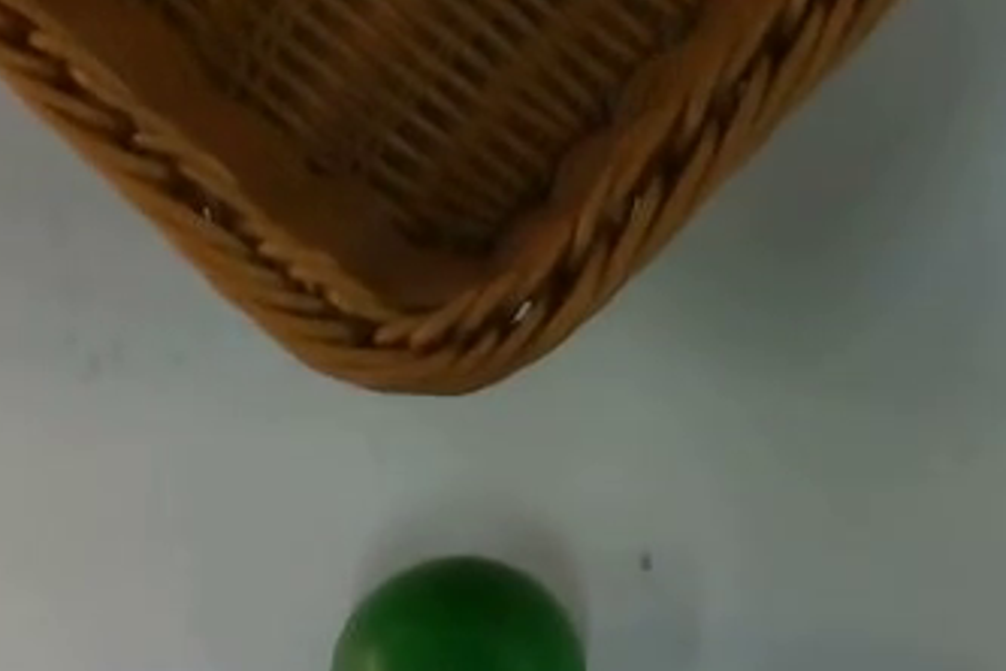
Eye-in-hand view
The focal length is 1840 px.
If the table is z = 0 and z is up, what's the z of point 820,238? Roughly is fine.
0 cm
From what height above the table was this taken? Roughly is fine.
34 cm
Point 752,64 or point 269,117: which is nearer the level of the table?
point 269,117
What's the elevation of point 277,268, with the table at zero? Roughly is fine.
7 cm
